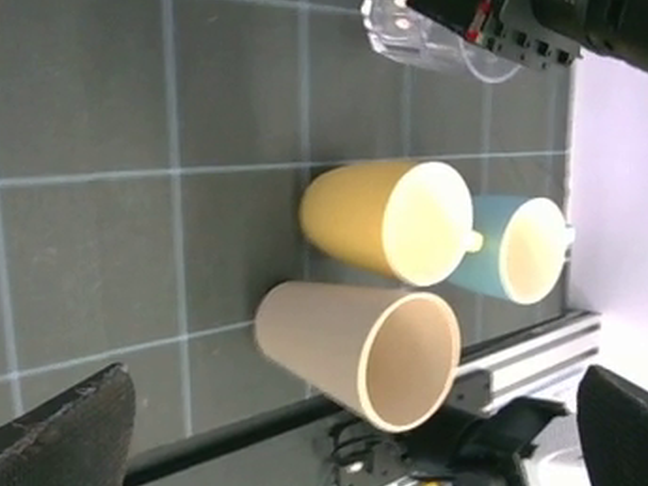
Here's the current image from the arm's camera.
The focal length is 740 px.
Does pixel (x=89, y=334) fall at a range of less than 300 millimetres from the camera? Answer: No.
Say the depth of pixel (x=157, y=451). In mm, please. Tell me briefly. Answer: It's roughly 494 millimetres from the lens.
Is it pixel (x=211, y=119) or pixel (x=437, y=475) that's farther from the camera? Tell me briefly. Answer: I think pixel (x=437, y=475).
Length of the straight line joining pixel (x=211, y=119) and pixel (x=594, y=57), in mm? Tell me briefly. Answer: Approximately 457 millimetres.
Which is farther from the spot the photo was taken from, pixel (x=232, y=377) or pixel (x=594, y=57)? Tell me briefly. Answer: My answer is pixel (x=594, y=57).
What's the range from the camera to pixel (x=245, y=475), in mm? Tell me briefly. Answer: Somewhere near 537 millimetres.
